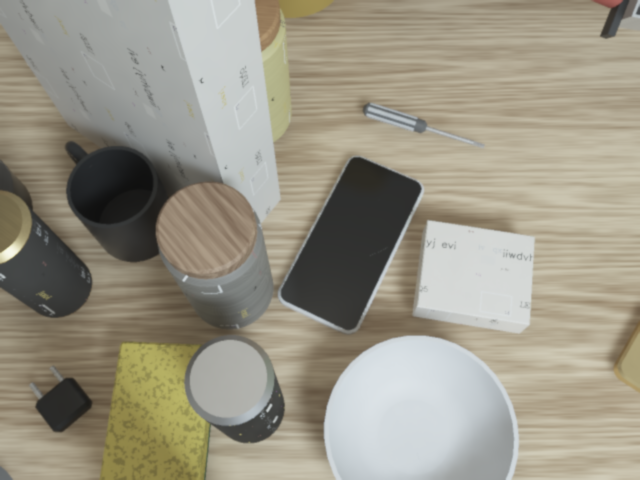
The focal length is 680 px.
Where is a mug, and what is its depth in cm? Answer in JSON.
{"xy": [117, 199], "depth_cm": 58.2}
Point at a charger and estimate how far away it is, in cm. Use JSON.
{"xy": [62, 402], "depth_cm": 51.0}
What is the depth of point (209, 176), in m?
0.466
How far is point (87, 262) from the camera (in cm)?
56.5
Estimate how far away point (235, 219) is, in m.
0.428
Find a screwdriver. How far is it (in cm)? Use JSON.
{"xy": [408, 122], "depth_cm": 59.9}
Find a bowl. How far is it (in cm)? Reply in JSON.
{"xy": [420, 415], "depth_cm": 51.7}
